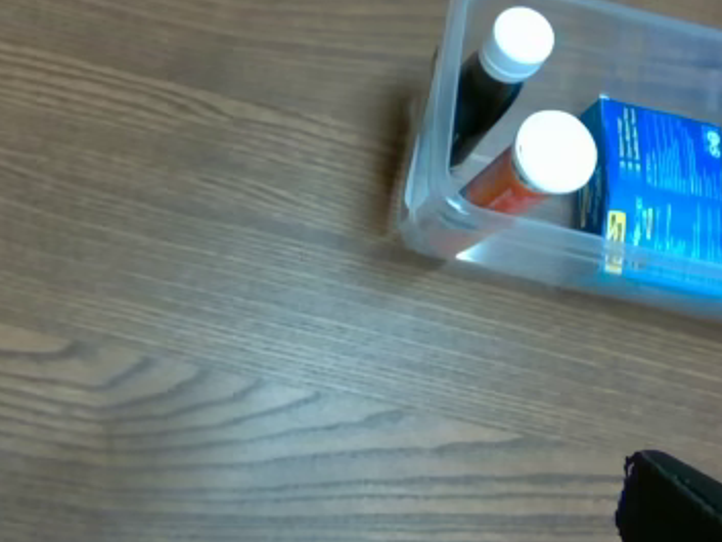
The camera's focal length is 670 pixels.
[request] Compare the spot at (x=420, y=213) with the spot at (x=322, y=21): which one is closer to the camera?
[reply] It looks like the spot at (x=420, y=213) is nearer.
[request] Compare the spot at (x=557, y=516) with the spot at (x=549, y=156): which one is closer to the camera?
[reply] That would be the spot at (x=549, y=156).
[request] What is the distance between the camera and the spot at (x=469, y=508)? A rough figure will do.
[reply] Approximately 37 centimeters.
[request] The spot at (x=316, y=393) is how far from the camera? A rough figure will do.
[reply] 37 centimeters.
